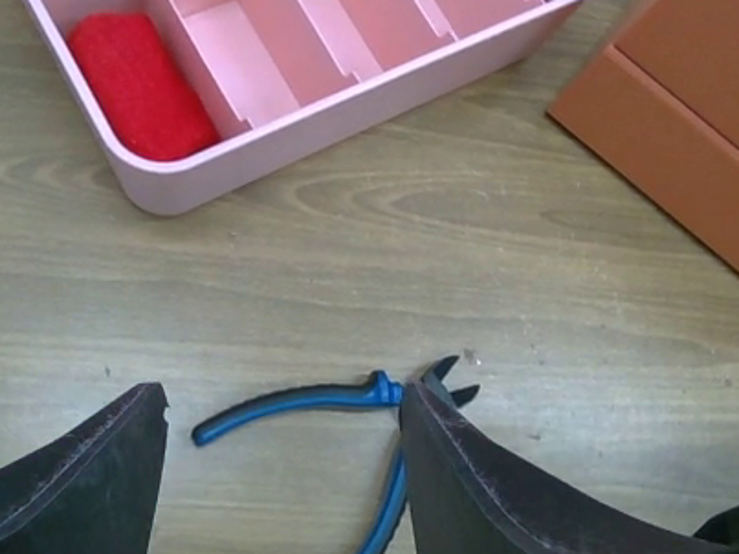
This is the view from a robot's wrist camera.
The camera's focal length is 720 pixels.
Find the real distance, not the image one, between the spot at pixel x=642, y=452 and the spot at pixel x=464, y=59. I need it in mm. Digits only. Answer: 245
How far is the spot at pixel x=727, y=365 from the spot at pixel x=316, y=450? I need it in mm. Digits only. Answer: 264
How far off is the spot at pixel x=464, y=59 from whoever took this picture? I need it in mm. Digits only. Answer: 395
How far off is the spot at pixel x=123, y=358 from whoever took this picture? I need it in mm. Digits only. Answer: 361
At what distance from the camera does the spot at pixel x=0, y=66 appear? I need it in mm. Digits only. Answer: 388
Quick one: depth of the spot at pixel x=727, y=365? I need it in mm. Digits only. Answer: 458
Give me the range from the camera to the spot at pixel x=316, y=450. I need it in mm. Digits only. Answer: 375
Find the distance between the spot at pixel x=0, y=66 and the spot at pixel x=507, y=459. I need it in mm. Digits only. Answer: 392
